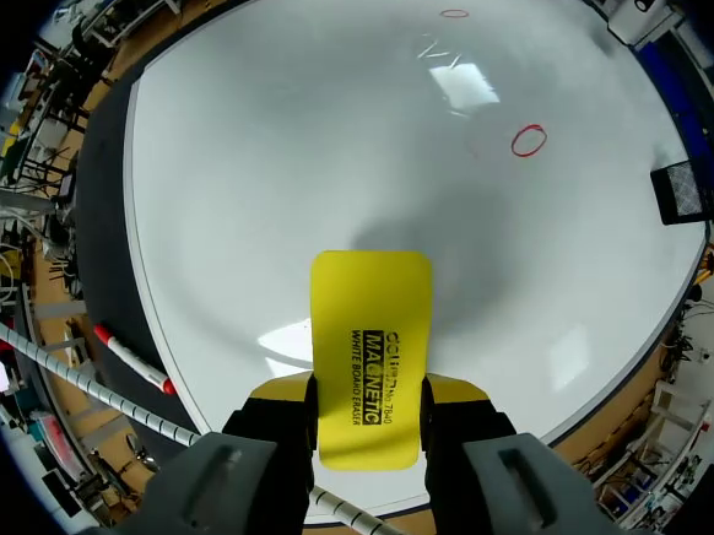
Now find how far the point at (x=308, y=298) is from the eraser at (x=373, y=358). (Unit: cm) My estimate is 8.2 cm.
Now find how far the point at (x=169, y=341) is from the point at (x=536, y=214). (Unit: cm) My estimate is 30.9 cm.
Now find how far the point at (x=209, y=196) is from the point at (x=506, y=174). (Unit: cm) My estimate is 22.1 cm.
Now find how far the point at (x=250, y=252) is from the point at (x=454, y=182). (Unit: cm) My estimate is 14.6 cm.
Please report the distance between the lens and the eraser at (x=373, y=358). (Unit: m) That's 0.092 m.
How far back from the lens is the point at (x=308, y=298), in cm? Approximately 16.4 cm.
